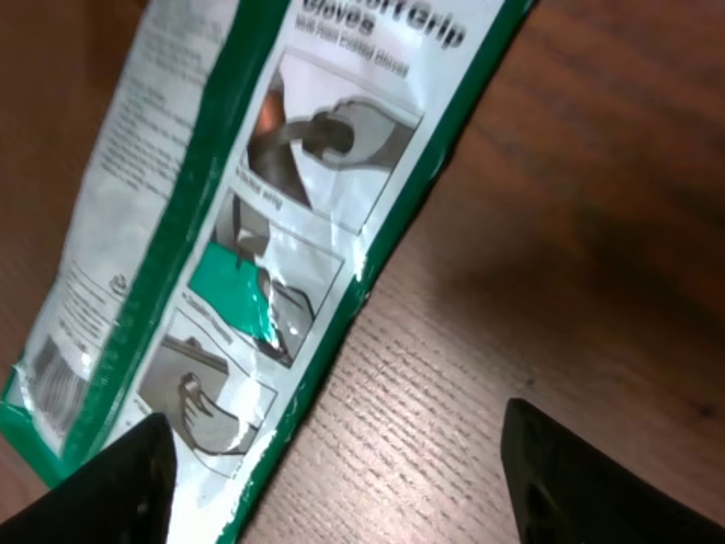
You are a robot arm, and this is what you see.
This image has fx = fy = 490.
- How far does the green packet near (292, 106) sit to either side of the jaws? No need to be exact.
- left: 0.01m
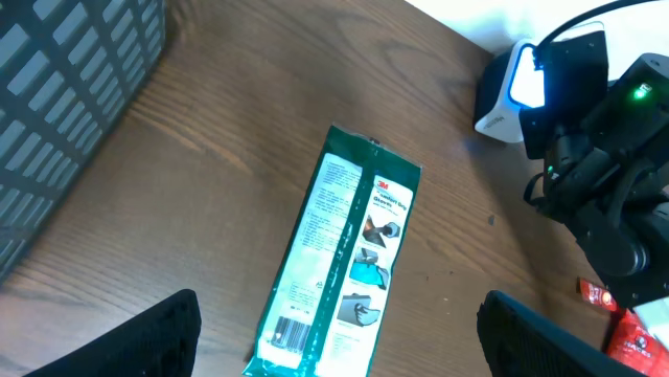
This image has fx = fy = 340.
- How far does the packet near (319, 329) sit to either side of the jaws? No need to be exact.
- left: 0.02m
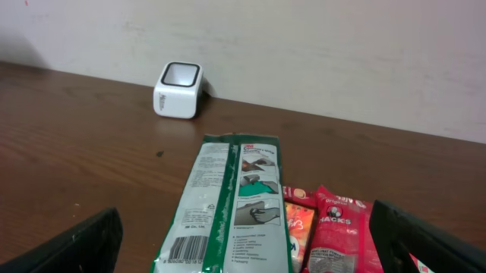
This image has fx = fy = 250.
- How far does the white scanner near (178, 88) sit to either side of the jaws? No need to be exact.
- left: 0.13m
